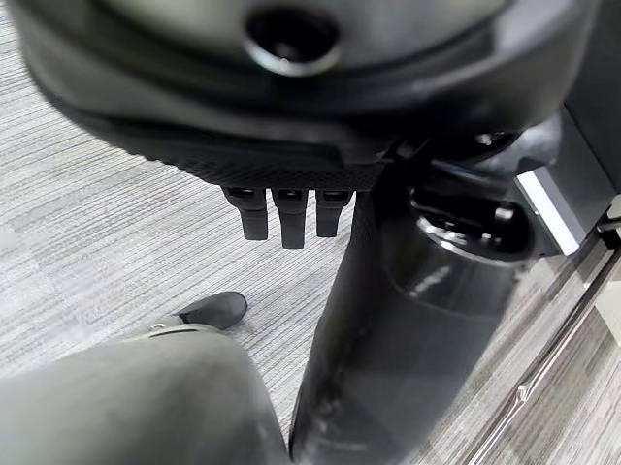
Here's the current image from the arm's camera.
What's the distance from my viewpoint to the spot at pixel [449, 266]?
6.3 centimetres
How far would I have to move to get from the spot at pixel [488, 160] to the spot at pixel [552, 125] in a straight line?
1.5 centimetres
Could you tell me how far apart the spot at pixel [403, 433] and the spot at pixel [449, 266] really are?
5.8 centimetres
